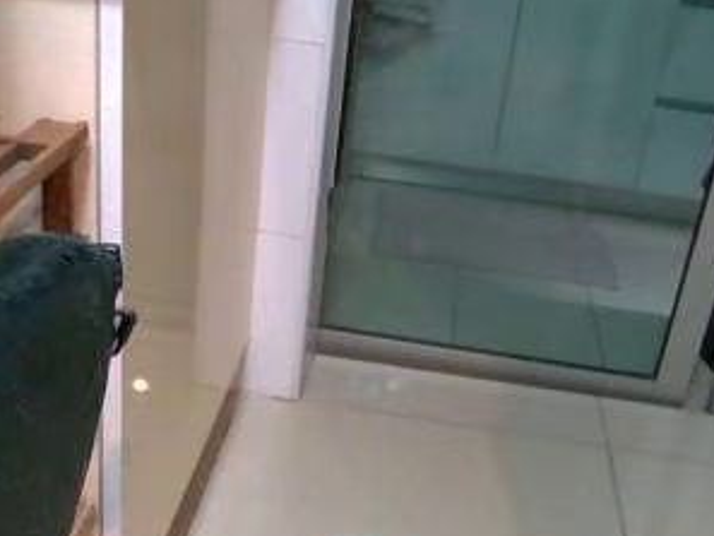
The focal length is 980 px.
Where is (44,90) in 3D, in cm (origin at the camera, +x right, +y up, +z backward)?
(-22.6, 12.9, -70.3)

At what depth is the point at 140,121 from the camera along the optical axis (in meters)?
0.740

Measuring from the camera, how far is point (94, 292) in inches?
3.76

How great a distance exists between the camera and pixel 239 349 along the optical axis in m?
1.295

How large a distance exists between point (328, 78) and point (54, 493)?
1101 mm

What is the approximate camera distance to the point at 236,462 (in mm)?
1314

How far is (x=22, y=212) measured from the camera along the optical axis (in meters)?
0.669

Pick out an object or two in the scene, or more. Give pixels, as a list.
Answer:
- glass sliding door (575, 20)

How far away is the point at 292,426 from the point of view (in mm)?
1393

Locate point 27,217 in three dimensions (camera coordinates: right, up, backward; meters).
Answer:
(-0.229, 0.036, -0.683)

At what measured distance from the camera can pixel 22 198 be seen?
660 millimetres

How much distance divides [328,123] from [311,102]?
4.2 centimetres

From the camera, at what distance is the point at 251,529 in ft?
3.986

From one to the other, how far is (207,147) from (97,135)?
8.79 inches
